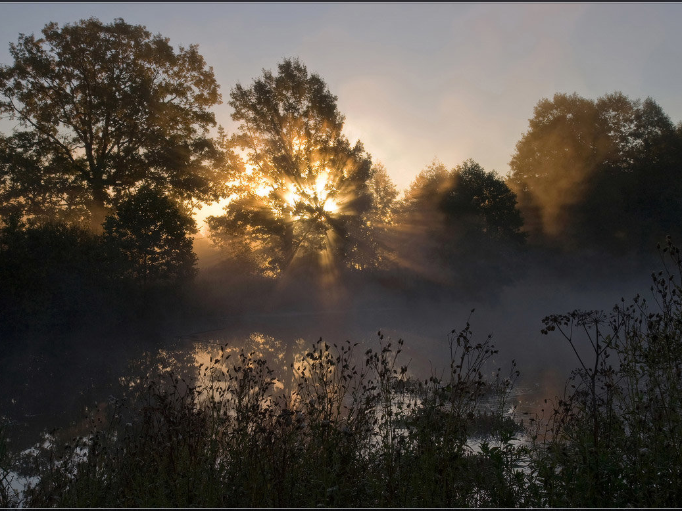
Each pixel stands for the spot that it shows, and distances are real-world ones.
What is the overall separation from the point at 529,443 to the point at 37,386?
10365 millimetres

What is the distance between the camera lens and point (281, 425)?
14.8 feet

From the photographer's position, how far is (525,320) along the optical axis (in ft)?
82.5

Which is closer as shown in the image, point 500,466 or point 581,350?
point 500,466

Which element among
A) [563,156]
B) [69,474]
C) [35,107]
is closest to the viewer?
[69,474]

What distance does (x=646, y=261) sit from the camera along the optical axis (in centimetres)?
2957

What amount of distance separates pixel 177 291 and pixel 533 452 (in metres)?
17.8

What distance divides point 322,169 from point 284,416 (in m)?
24.0

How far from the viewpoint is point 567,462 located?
3996mm

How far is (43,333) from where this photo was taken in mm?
15785

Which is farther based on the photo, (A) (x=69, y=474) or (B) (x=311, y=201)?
(B) (x=311, y=201)

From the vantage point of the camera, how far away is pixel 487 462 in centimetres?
482

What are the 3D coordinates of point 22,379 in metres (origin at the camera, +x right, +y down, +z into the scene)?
(-7.45, 2.92, 11.70)

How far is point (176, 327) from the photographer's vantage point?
20195mm

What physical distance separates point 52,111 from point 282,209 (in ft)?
36.8

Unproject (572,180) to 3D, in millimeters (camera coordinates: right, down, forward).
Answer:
(15004, -4878, 31359)

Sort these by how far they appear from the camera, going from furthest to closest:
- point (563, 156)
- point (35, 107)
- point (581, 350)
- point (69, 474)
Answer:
1. point (563, 156)
2. point (35, 107)
3. point (581, 350)
4. point (69, 474)

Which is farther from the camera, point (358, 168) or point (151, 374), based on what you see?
point (358, 168)

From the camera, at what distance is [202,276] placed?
23489 mm

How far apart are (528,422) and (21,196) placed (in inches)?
825

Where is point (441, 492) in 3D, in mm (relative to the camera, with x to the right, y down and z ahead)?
(782, 1845, 3784)

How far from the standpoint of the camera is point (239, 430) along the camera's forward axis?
4.26 meters

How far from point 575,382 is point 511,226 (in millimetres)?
22079
